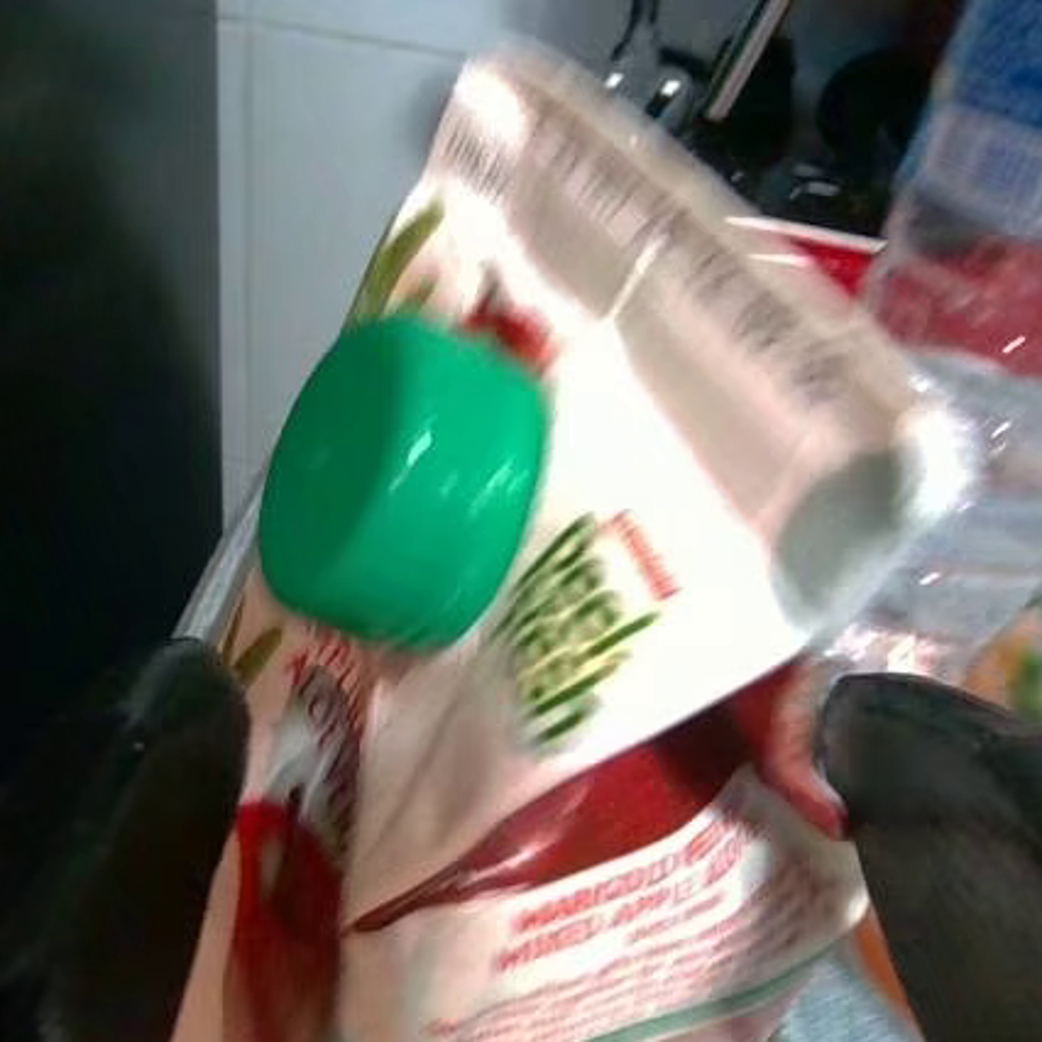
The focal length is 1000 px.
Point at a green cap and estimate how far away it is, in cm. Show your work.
Pixel: (404, 480)
Endpoints: (340, 629), (470, 333)
Apparent span = √((470 − 340)² + (629 − 333)²) = 323 px
Real span ≈ 3.0 cm
Distance = focal length × real span / apparent span = 1000 × 3.0 / 323 = 9.3 cm
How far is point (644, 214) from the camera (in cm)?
9.4
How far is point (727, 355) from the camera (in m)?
0.09
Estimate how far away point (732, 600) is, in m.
0.08
